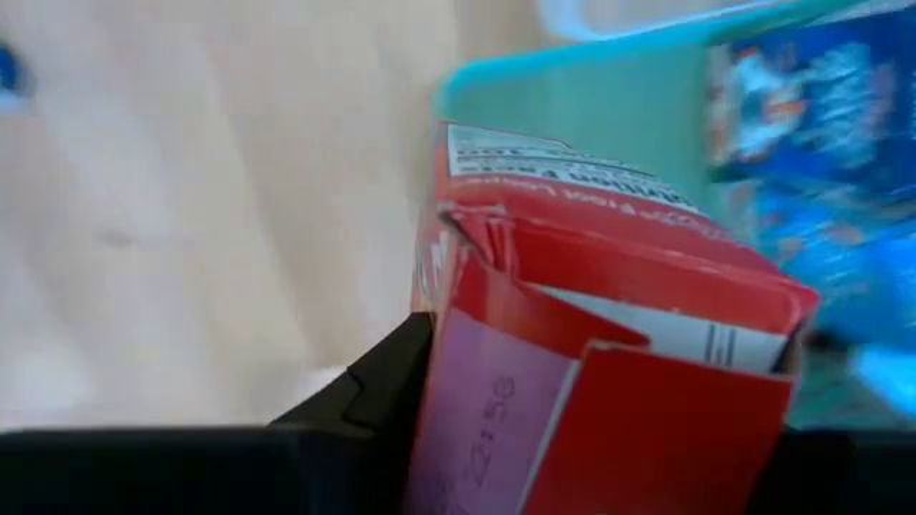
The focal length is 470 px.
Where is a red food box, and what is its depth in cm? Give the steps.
Pixel: (619, 319)
Edges: (437, 319), (788, 348)
Apparent size = sqrt((788 - 437)**2 + (348 - 319)**2) = 352 px
True size ~ 4.2 cm
Depth = focal length * true size / apparent size = 470 * 4.2 / 352 = 5.6 cm
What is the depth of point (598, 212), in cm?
6.2
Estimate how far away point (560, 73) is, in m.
0.281
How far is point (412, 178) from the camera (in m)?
0.289
